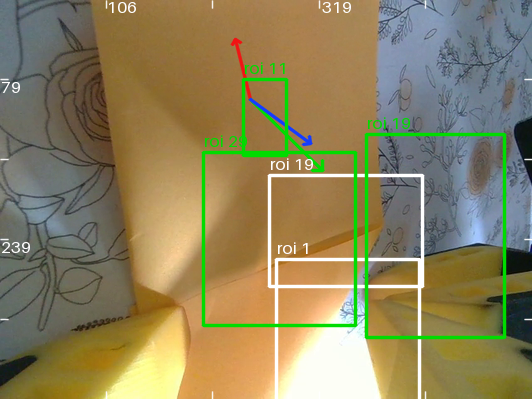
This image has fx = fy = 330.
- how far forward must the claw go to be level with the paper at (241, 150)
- 1.9 cm
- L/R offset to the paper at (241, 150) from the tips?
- 1.0 cm to the left
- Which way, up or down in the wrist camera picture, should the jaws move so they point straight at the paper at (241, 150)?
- up
